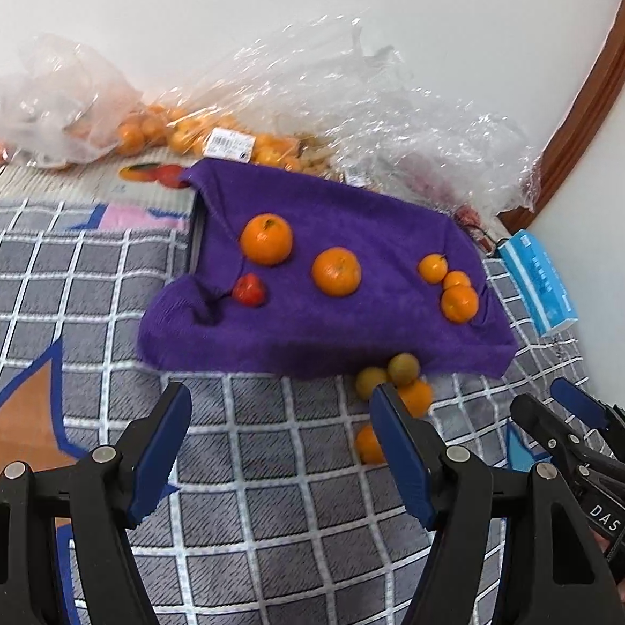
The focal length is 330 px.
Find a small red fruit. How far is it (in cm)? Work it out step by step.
Position in the image: (248, 290)
Edge pixels: (235, 282), (266, 297)
Span in the image = √((266 − 235)² + (297 − 282)²) = 34 px
True span ≈ 2.5 cm
Distance from the camera = focal length × true span / span in the image = 330 × 2.5 / 34 = 24.3 cm
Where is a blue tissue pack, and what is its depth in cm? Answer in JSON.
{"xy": [528, 263], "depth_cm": 37.9}
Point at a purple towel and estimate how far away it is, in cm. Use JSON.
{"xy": [386, 227], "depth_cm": 37.4}
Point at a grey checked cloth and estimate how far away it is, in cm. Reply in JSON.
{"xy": [275, 532], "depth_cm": 16.1}
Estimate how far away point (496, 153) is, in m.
0.30
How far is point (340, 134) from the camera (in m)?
0.37
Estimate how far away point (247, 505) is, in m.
0.17
